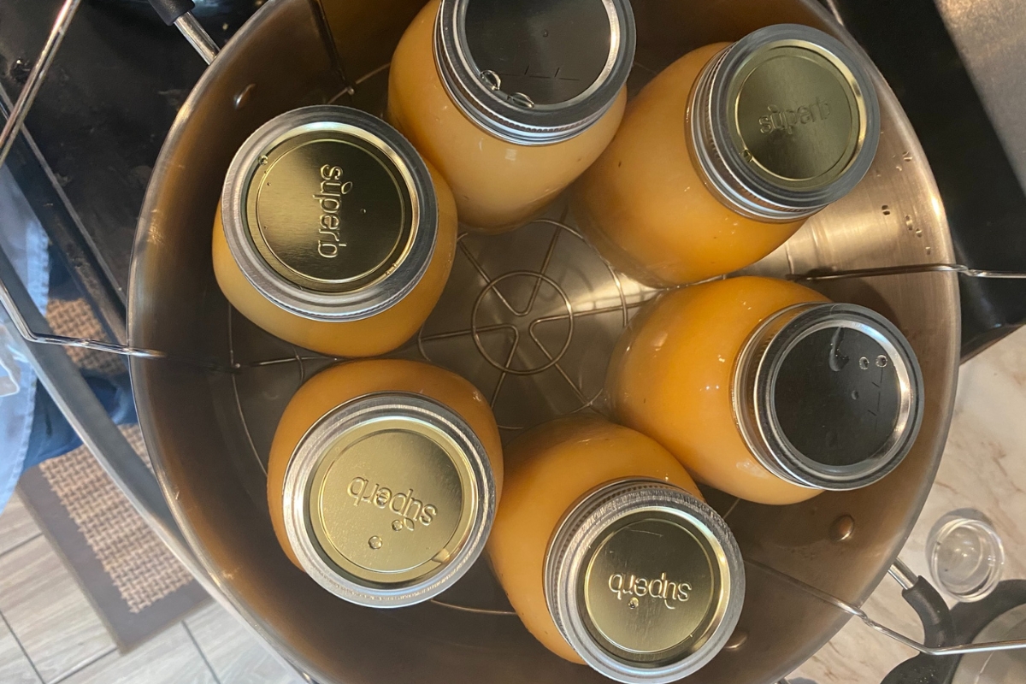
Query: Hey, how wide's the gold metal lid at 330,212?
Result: 7.5 cm
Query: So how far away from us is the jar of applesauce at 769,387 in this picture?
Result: 32.8 cm
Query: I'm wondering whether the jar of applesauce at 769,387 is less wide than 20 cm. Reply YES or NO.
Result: YES
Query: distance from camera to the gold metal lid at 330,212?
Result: 32.3 cm
